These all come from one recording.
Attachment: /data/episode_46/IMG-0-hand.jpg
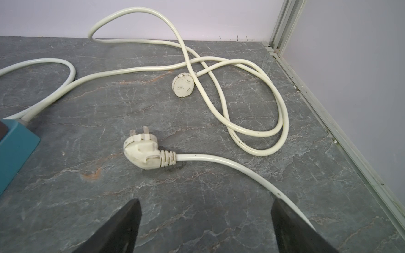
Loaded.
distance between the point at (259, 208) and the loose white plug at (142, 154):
12.9 centimeters
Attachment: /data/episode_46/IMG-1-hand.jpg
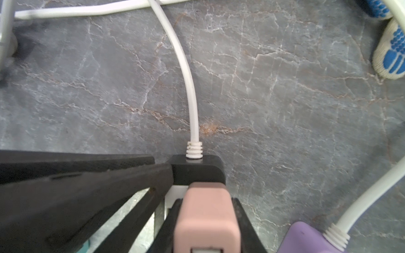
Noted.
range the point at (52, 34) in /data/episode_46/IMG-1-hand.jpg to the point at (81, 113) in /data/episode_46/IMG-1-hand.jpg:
8.0 centimeters
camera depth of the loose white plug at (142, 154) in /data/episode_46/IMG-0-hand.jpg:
15.9 centimeters
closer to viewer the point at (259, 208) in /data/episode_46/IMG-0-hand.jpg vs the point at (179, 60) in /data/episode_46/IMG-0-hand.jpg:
the point at (259, 208) in /data/episode_46/IMG-0-hand.jpg
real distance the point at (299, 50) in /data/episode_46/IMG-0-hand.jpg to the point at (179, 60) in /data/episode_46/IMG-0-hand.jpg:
28.8 centimeters
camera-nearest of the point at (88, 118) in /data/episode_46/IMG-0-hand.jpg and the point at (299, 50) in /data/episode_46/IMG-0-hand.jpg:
the point at (88, 118) in /data/episode_46/IMG-0-hand.jpg
